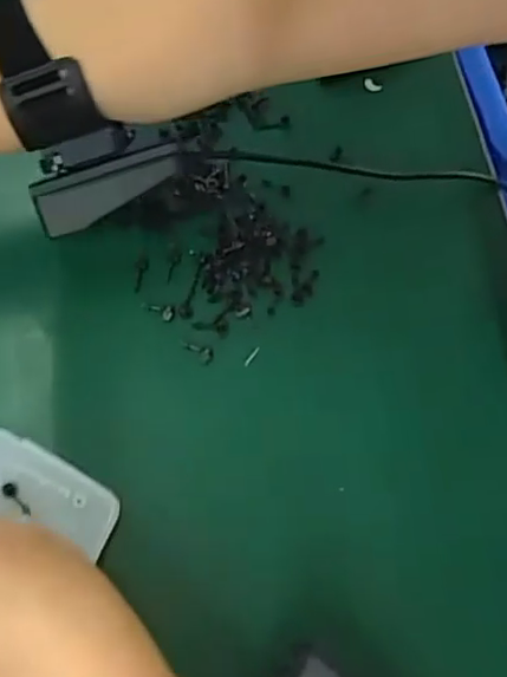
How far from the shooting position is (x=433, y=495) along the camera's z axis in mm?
353

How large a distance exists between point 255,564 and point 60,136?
201 millimetres

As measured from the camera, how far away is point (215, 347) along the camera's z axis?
14.02 inches

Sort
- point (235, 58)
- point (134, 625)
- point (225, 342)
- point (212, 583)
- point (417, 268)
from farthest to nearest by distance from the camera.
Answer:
point (417, 268), point (225, 342), point (212, 583), point (235, 58), point (134, 625)

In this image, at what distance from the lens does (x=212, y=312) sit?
1.186 ft

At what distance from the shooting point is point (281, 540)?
1.074 feet

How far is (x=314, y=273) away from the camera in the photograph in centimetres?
38.0

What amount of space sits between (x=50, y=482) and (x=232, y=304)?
0.125 metres

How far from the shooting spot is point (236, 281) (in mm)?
369

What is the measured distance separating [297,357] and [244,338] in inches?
1.14

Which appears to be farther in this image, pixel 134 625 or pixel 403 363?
pixel 403 363

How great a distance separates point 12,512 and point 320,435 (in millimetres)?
147

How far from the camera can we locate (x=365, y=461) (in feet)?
1.157

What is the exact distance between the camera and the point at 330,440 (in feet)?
1.159

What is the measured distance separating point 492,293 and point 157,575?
0.223m

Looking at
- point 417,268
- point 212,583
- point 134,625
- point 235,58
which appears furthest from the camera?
point 417,268

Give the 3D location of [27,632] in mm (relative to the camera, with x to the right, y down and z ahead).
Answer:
(-74, 94, 230)

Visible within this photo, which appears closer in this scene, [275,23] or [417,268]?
[275,23]

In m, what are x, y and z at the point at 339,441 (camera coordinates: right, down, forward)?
(0.038, 0.047, 0.354)

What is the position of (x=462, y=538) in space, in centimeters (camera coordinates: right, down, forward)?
(9.1, 8.8, 35.0)

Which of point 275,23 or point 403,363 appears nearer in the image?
point 275,23

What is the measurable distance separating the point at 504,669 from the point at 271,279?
197mm

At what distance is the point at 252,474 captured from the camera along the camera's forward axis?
1.105 ft
